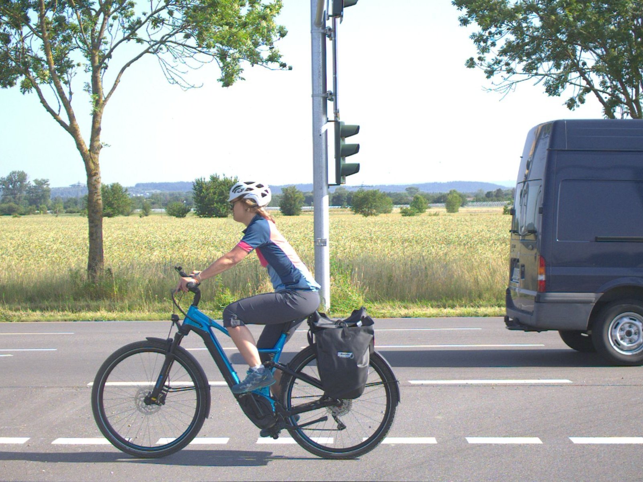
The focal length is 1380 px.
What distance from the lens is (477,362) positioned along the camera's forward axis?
14971mm

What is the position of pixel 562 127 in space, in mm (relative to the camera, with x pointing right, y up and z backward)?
(2513, 1170, -14382)

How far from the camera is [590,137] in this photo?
47.1 ft

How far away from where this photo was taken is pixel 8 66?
35.8 m

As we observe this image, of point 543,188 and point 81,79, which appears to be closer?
point 543,188

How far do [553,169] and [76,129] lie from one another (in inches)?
821

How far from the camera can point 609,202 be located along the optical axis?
1427cm

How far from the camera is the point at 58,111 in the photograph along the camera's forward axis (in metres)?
33.4

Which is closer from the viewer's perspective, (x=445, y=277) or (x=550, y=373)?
(x=550, y=373)

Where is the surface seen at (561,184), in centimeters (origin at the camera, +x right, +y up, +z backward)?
(248, 58, -1427)

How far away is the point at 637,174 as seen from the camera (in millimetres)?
14275

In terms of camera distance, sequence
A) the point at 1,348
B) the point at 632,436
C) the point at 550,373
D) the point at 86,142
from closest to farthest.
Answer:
the point at 632,436, the point at 550,373, the point at 1,348, the point at 86,142

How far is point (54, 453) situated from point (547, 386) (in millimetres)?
5307

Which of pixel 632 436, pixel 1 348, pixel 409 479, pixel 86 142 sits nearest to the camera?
pixel 409 479

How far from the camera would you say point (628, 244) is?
559 inches

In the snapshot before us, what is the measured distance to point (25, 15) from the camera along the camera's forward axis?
106ft

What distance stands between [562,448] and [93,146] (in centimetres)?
2520

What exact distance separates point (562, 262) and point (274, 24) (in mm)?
21380

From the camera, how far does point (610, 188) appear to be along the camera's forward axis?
14308 millimetres

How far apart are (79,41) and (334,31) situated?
45.1 ft

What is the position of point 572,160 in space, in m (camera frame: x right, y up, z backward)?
(2.59, 0.83, -14.29)

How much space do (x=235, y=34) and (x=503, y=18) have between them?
6613 mm

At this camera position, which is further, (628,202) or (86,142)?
(86,142)
